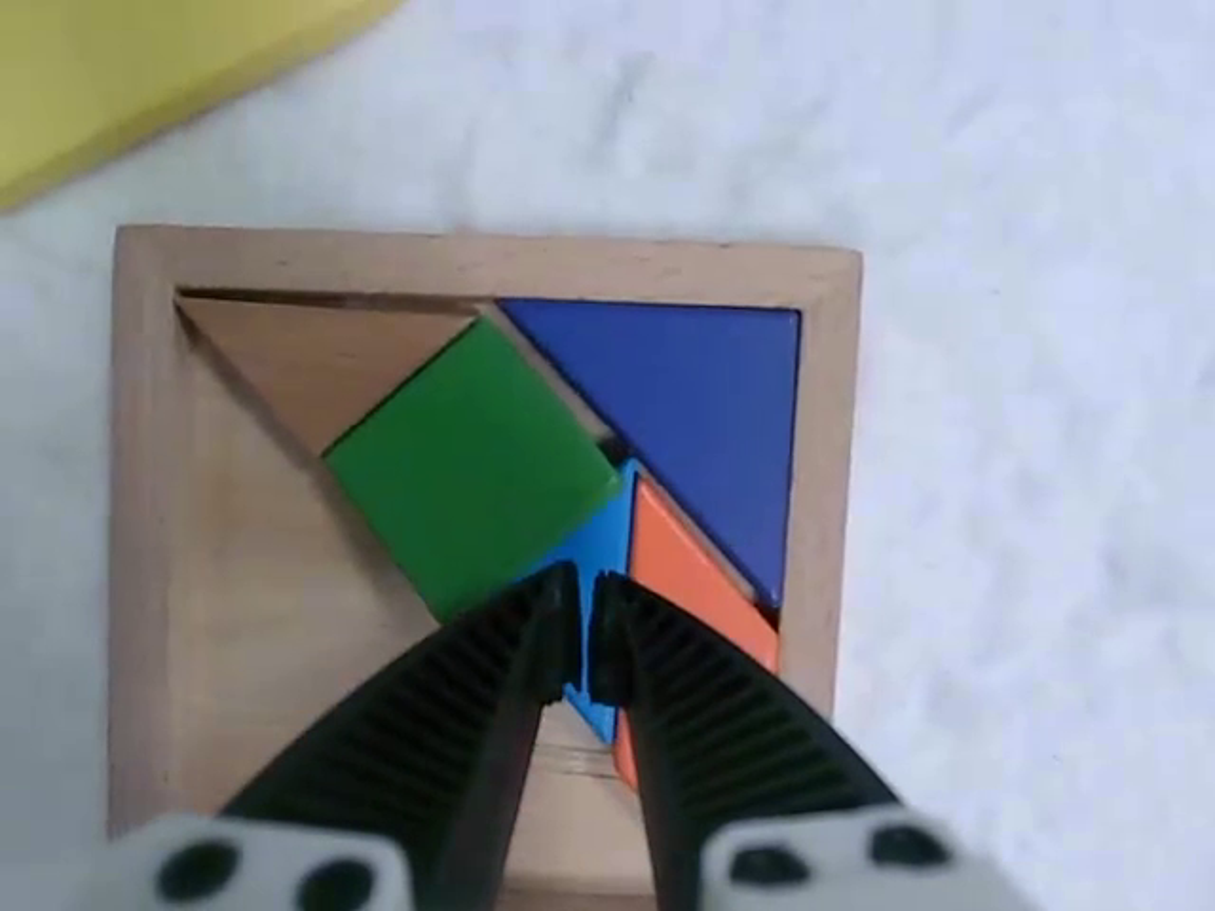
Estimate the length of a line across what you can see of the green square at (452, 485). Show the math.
Real span ≈ 3.7 cm
Edges: (383, 545), (559, 396)
Span in pixels = √((559 − 383)² + (545 − 396)²) = 231 px
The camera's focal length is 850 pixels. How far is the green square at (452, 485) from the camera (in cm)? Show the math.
Depth = focal length × real span ÷ span in pixels = 850 × 3.7 ÷ 231 = 13.6 cm
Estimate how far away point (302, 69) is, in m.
0.14
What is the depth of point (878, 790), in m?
0.08
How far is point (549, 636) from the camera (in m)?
0.12
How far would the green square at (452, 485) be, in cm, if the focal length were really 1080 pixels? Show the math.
Depth = focal length × real span ÷ span in pixels = 1080 × 3.7 ÷ 231 = 17.3 cm
